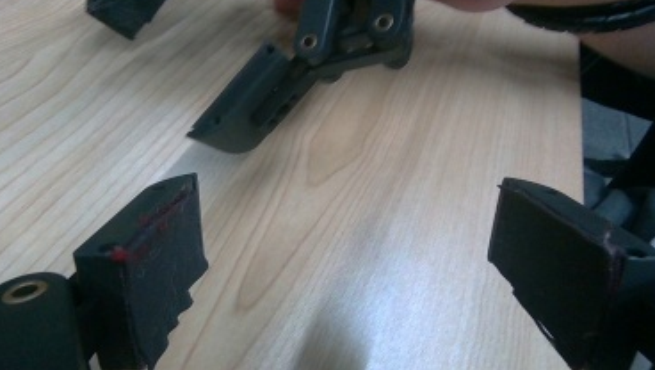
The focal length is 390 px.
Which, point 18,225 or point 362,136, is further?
point 362,136

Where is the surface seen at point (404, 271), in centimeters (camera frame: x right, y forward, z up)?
(3.0, 15.1, -3.3)

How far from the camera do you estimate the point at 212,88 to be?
0.585ft

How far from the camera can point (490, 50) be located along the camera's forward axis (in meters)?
0.268

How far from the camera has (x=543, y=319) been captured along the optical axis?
0.269 ft

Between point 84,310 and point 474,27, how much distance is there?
296 mm

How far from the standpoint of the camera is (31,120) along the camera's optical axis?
143 mm

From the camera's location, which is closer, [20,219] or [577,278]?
[577,278]

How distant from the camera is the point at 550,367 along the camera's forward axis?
0.474ft

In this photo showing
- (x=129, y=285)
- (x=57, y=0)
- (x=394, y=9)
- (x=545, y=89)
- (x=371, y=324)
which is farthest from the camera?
(x=545, y=89)

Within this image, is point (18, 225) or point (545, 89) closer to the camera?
point (18, 225)

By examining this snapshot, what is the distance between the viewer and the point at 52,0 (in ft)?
0.595

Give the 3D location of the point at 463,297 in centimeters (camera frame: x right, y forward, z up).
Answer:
(5.3, 15.1, -4.4)

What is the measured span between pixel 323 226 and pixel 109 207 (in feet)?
0.256

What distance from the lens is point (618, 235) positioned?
0.070 metres

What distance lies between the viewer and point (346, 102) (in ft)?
0.649

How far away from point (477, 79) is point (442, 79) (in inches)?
1.07

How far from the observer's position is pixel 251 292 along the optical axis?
0.427 feet

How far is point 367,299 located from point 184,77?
128mm

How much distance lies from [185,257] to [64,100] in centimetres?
11.5

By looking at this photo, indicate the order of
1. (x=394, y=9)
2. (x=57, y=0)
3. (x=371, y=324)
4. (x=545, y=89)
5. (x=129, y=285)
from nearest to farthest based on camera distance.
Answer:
(x=129, y=285) < (x=394, y=9) < (x=371, y=324) < (x=57, y=0) < (x=545, y=89)

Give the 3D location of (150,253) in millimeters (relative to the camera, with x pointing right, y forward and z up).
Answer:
(-32, 68, -12)

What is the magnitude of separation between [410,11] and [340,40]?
0.022 m
